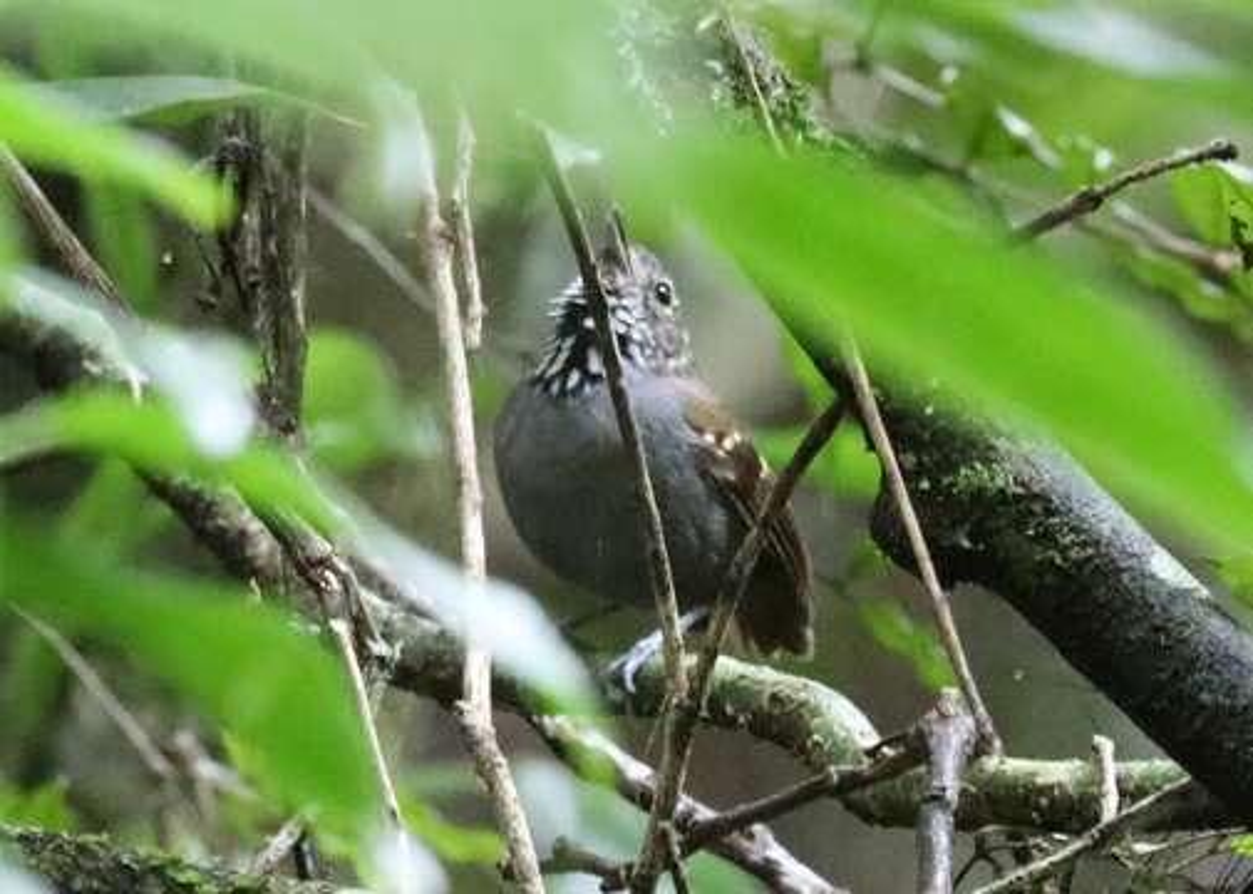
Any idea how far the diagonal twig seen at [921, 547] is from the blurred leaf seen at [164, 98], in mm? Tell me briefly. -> Approximately 184mm.
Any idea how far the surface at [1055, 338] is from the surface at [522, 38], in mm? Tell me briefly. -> Approximately 83mm.
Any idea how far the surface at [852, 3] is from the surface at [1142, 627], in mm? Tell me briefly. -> Approximately 259mm.
